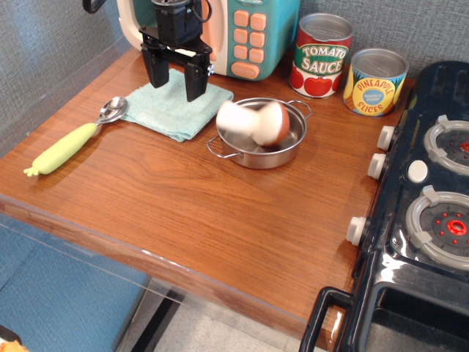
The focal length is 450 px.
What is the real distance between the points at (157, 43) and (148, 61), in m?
0.023
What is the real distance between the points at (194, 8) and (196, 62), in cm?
5.9
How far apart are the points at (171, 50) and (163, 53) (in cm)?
1.0
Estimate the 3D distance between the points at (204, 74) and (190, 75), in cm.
1.5
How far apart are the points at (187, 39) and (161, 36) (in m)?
0.028
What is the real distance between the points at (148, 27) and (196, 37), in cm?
6.4
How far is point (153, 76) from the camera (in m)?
0.533
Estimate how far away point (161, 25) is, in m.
0.481
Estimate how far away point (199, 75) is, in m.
0.492
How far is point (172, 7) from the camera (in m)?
0.454
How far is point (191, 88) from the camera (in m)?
0.502
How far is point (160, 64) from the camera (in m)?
0.535
